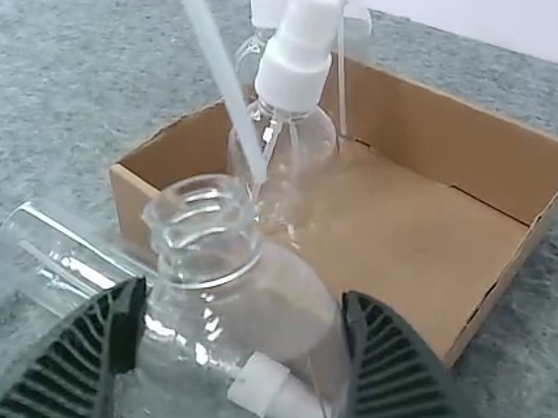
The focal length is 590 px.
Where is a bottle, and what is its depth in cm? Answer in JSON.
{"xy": [295, 132], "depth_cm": 22.4}
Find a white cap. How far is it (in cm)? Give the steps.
Location: (295, 60)
Endpoints: (275, 36), (330, 53)
Span in the image = √((330 − 275)² + (53 − 36)²) = 58 px
True span ≈ 1.9 cm
Distance from the camera = focal length × true span / span in the image = 590 × 1.9 / 58 = 19.3 cm
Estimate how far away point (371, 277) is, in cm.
28.0
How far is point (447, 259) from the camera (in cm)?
28.6
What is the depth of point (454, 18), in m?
0.458
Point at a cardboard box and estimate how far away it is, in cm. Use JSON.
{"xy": [450, 190], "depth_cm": 31.8}
